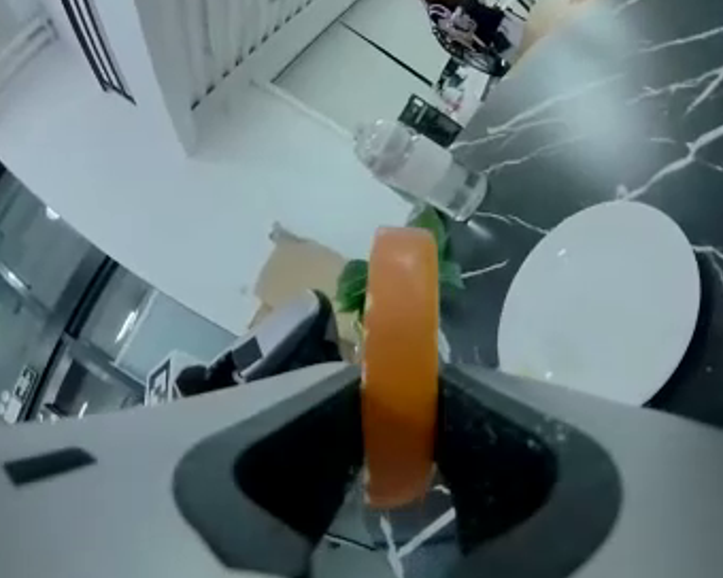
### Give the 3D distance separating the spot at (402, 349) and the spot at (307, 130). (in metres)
3.6 m

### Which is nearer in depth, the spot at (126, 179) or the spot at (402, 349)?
the spot at (402, 349)

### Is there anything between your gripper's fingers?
Yes, an orange object with a rounded top is held between them.

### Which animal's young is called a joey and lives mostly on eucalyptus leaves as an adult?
The koala.

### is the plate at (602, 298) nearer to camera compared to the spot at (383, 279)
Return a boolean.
false

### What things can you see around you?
A white plate, a clear bottle, green leaves, an orange object and a dark marbled surface.

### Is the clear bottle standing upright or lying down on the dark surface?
The bottle is standing upright.

